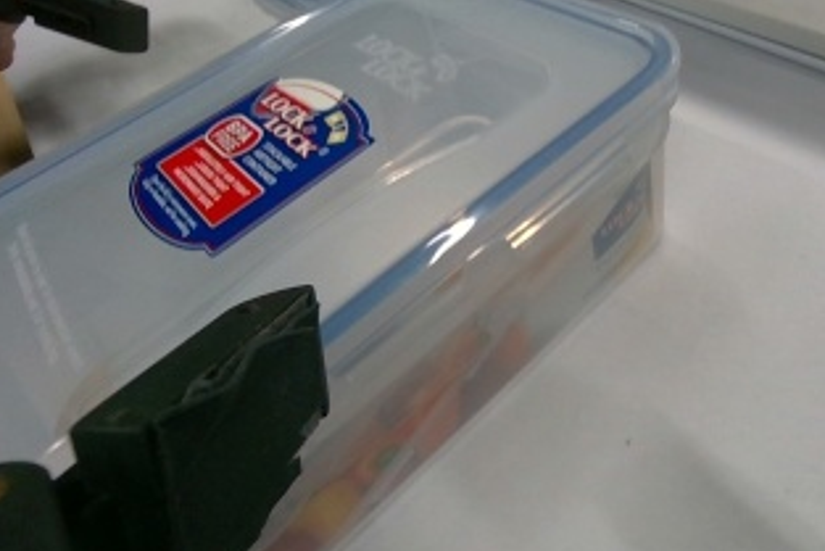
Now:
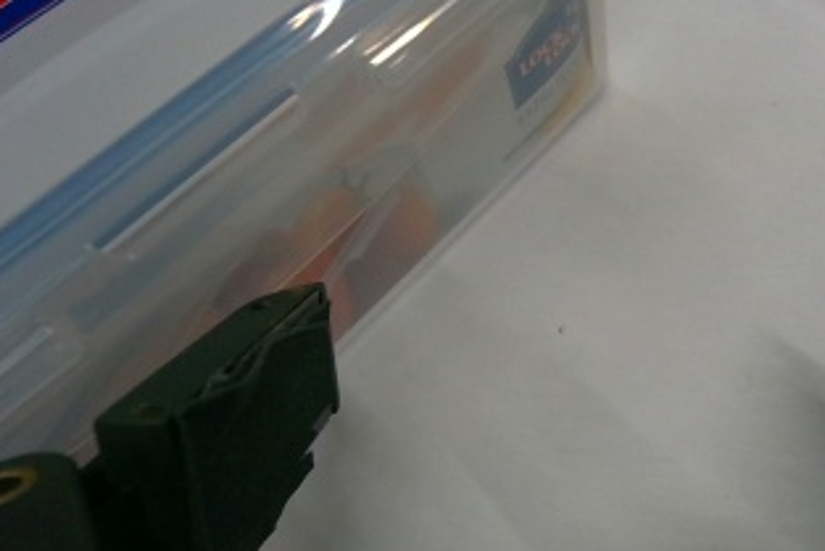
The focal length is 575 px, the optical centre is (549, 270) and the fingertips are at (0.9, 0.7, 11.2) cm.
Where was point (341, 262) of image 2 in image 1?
[458, 382]
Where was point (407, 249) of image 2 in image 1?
[505, 369]
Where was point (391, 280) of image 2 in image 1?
[485, 394]
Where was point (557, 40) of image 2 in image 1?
[629, 209]
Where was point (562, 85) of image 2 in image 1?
[630, 240]
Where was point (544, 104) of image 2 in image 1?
[615, 255]
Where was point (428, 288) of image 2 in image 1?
[515, 401]
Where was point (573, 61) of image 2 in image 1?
[639, 222]
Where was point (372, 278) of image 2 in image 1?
[477, 393]
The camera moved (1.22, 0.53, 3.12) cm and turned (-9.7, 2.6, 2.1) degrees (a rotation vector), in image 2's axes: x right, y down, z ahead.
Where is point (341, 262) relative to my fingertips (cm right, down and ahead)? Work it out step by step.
In image 1: (458, 382)
Lens distortion: small
Without the rotation = (458, 382) rotated by (9.7, -2.6, -2.1) degrees = (435, 287)
Shift in x = 435 - 341 = 94 px
Pixels from centre = 435 - 549 = -114 px
Depth = (focal length × move right - pixels from centre × move ahead) / shift = (575 × 1.22 - (-114) × 3.12) / 94 = (701.5 - (-355.68)) / 94 = 1057.18 / 94 = 11.2 cm
Right of the camera = (x - centre x) × depth / focal length = (341 - 549) × 11.2 / 575 = -4.1 cm
Down from the camera = (y - centre y) × depth / focal length = (262 - 270) × 11.2 / 575 = -0.2 cm
Offset = (right, down, depth) - fingertips = (-4.1, -0.2, 11.2) - (0.9, 0.7, 11.2) = (-5.0, -0.9, 0.0) cm
Between the fingers? no
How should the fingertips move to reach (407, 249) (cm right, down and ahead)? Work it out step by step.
In image 1: (505, 369)
Lens distortion: small
Without the rotation = (505, 369) rotated by (9.7, -2.6, -2.1) degrees = (481, 273)
Shift in x = 481 - 407 = 74 px
Pixels from centre = 481 - 549 = -68 px
Depth = (focal length × move right - pixels from centre × move ahead) / shift = (575 × 1.22 - (-68) × 3.12) / 74 = (701.5 - (-212.16)) / 74 = 913.66 / 74 = 12.3 cm
Right of the camera = (x - centre x) × depth / focal length = (407 - 549) × 12.3 / 575 = -3.0 cm
Down from the camera = (y - centre y) × depth / focal length = (249 - 270) × 12.3 / 575 = -0.4 cm
Offset = (right, down, depth) - fingertips = (-3.0, -0.4, 12.3) - (0.9, 0.7, 11.2) = (-3.9, -1.1, 1.1) cm
Between the fingers? maybe
